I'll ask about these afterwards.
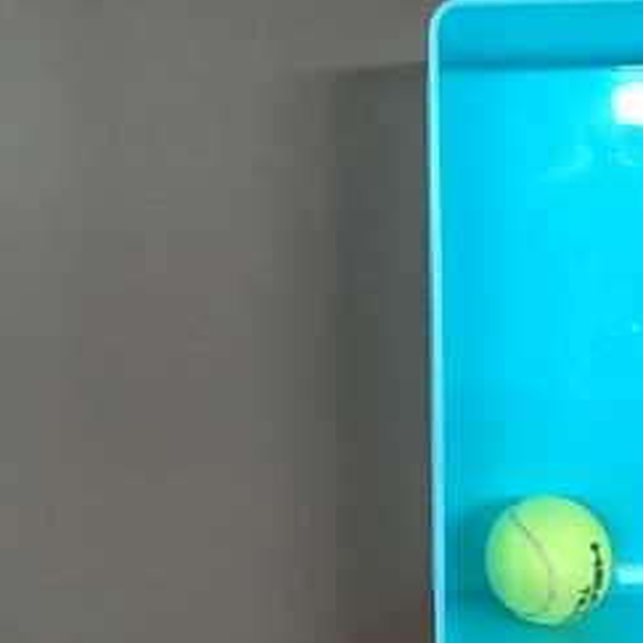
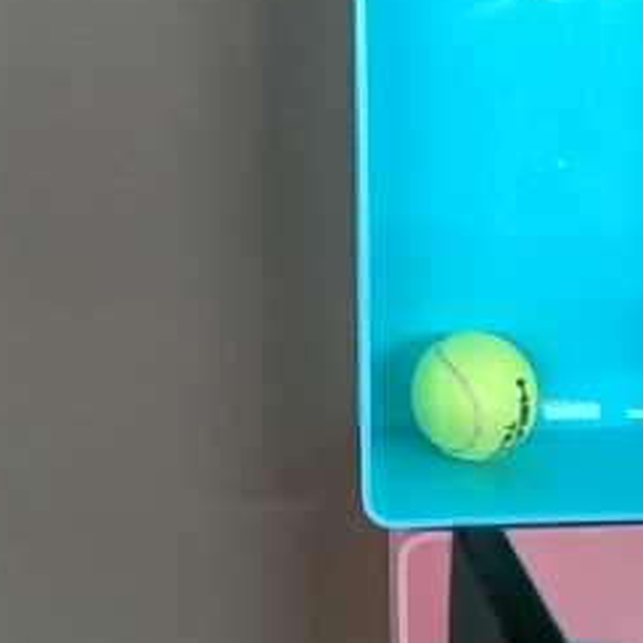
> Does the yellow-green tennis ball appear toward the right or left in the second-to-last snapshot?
Right
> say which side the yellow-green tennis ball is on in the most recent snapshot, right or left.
Right
